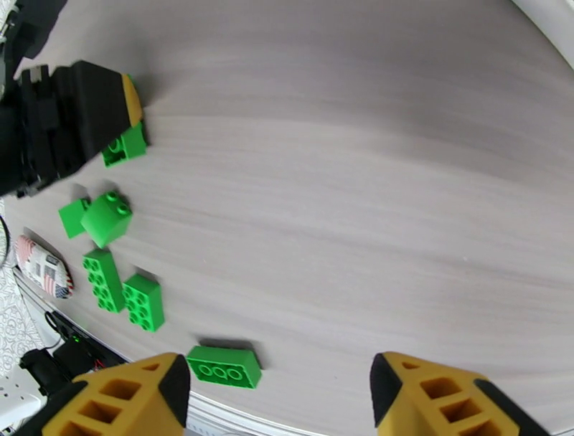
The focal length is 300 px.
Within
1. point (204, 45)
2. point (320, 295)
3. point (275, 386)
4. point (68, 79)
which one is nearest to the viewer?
point (68, 79)

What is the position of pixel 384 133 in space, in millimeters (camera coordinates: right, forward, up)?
(54, 150, 47)

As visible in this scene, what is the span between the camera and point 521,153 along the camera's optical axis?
0.12 metres

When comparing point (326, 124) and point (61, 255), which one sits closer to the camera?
point (326, 124)

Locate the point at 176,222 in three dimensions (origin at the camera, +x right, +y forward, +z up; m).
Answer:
(-0.079, 0.216, -0.001)

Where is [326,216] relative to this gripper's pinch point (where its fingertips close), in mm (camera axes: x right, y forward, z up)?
(23, 88, 52)

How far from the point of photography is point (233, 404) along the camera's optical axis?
286mm

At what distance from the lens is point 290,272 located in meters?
0.20

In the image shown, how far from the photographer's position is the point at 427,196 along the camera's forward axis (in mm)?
154

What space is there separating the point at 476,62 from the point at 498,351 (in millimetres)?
202

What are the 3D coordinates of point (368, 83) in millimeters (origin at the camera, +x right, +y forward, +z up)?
(45, 143, 73)

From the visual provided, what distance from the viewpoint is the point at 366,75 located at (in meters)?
0.14

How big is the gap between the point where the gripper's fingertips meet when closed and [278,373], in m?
0.17

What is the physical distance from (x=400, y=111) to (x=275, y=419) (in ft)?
1.01

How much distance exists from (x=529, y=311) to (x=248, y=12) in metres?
0.27

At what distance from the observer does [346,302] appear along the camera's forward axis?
0.637 ft

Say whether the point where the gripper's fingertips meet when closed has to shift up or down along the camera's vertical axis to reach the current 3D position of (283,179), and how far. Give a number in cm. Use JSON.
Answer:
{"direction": "up", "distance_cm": 7.4}

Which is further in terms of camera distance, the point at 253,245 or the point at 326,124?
the point at 253,245

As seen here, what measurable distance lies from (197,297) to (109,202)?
109mm

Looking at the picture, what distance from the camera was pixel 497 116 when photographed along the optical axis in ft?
0.41

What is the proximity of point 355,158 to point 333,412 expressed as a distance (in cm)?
23.1

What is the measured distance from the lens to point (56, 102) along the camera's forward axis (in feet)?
0.34

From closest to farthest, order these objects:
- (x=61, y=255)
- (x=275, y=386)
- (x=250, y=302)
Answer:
(x=250, y=302)
(x=275, y=386)
(x=61, y=255)

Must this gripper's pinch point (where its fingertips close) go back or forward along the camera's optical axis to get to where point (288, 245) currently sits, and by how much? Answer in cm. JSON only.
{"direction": "forward", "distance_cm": 10.3}

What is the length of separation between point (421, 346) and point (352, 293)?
7.0 centimetres

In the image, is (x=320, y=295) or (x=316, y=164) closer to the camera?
(x=316, y=164)

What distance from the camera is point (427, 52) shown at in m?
0.13
